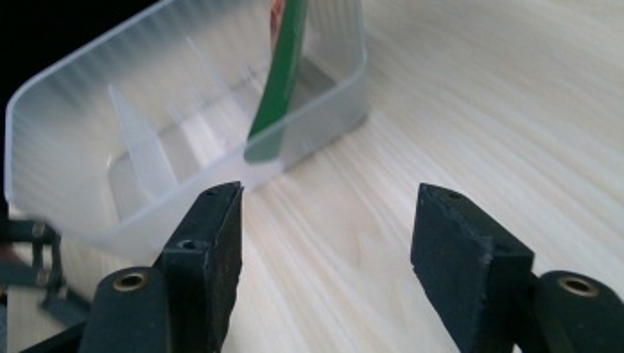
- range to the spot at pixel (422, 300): 212 mm
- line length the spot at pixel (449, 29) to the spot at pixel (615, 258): 214 mm
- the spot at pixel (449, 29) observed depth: 333 mm
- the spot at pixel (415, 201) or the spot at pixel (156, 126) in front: the spot at pixel (415, 201)
